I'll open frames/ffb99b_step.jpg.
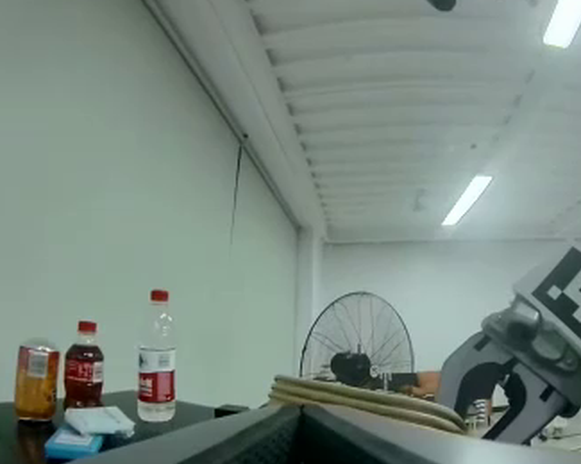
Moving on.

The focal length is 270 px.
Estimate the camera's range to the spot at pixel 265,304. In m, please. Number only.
2.19

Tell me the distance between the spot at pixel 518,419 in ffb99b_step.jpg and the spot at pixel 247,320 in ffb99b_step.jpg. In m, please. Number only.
1.82

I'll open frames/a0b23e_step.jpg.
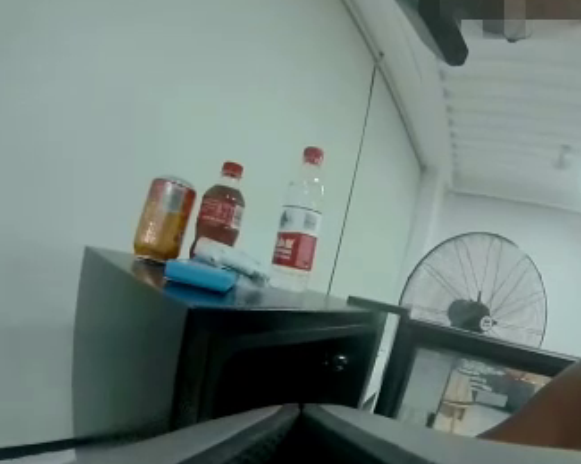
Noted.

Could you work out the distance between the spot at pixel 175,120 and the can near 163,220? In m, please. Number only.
0.49

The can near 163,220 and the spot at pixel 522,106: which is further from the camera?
spot at pixel 522,106

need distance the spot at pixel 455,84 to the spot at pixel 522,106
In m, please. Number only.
0.66

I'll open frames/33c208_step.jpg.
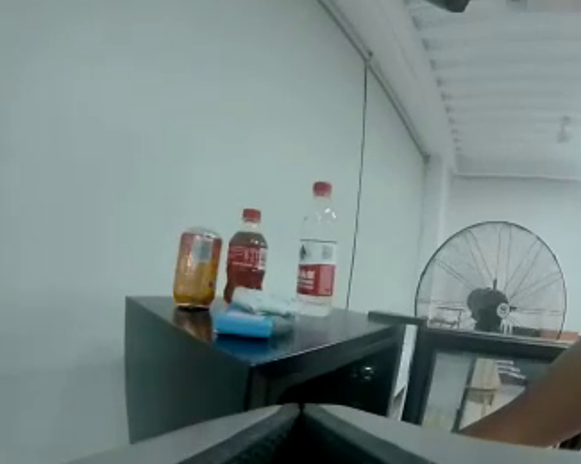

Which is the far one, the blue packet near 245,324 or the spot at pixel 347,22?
spot at pixel 347,22

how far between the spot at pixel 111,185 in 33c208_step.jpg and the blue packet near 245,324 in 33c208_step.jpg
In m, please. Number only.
0.56

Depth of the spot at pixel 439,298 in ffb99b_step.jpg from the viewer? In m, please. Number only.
3.61

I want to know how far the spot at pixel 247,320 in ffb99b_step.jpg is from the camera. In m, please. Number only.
1.82

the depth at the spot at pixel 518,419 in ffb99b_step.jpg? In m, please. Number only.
0.13

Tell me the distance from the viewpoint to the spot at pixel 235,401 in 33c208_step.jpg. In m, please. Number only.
0.19

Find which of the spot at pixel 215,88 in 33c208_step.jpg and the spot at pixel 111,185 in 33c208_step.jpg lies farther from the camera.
spot at pixel 215,88 in 33c208_step.jpg

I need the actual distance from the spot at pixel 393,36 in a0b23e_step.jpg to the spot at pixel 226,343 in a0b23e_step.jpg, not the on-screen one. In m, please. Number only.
2.06

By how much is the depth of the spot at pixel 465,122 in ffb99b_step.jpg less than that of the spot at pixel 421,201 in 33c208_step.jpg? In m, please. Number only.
0.86

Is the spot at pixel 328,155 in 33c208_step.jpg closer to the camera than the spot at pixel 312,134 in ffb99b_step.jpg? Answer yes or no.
yes

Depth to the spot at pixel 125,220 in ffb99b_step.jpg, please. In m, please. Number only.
0.92

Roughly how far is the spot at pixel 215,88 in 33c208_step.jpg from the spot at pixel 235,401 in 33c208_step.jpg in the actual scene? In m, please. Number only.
0.90

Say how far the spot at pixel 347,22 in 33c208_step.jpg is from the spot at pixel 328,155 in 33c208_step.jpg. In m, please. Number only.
0.95

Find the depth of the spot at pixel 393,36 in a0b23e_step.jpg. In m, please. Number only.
1.54

